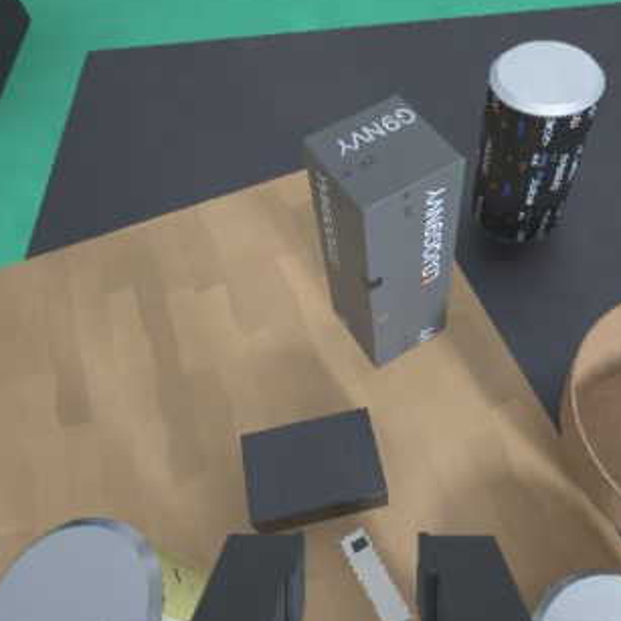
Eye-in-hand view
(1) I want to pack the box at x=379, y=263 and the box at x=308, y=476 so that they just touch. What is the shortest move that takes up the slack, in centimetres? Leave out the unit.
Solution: 3.7
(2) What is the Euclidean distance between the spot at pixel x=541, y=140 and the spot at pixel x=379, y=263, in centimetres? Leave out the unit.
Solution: 13.5
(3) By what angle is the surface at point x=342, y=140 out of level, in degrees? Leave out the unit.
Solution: 0
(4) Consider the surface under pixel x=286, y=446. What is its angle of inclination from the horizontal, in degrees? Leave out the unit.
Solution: 0
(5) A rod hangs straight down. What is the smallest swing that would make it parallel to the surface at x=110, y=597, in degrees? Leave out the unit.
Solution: 90
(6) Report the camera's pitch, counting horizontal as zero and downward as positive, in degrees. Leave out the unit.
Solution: 57
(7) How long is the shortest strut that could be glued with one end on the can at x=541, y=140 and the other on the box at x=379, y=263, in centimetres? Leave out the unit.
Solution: 7.2
